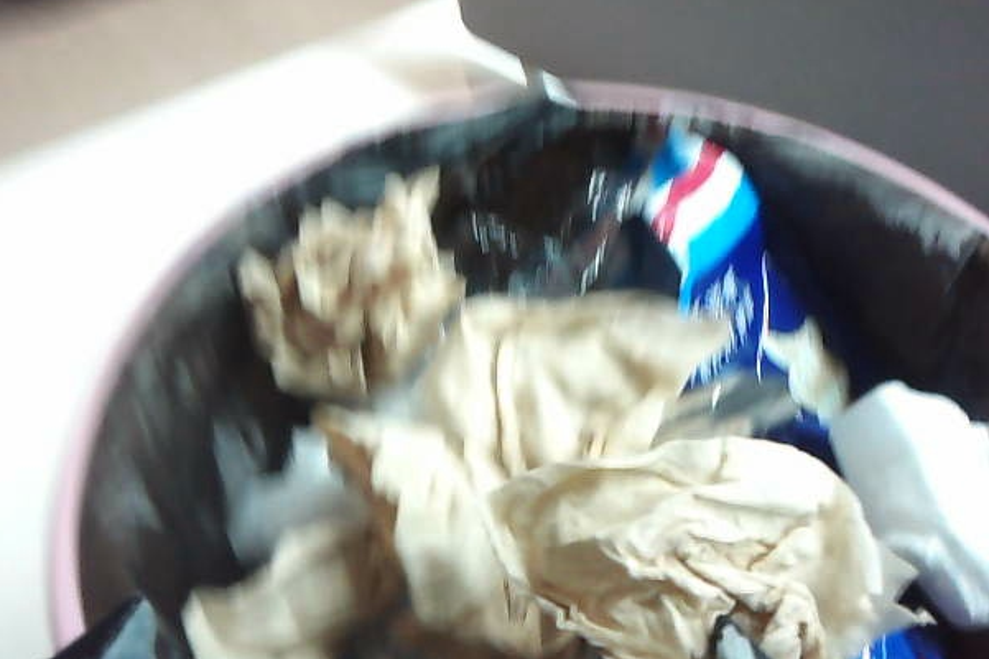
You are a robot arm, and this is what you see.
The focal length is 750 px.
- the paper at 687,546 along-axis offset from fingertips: 2.6 cm
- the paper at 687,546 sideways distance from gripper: 4.0 cm to the right
